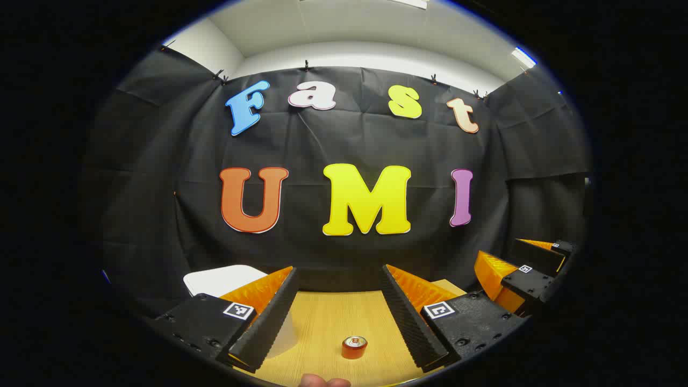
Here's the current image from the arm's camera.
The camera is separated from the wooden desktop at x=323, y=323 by 436 mm.
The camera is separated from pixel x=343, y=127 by 656 mm.
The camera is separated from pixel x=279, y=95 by 659 mm.
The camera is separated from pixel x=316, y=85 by 681 mm.
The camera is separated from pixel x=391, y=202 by 612 mm.
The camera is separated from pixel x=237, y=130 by 626 mm.
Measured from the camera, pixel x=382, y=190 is 614 mm away.
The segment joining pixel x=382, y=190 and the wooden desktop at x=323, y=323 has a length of 587 mm.
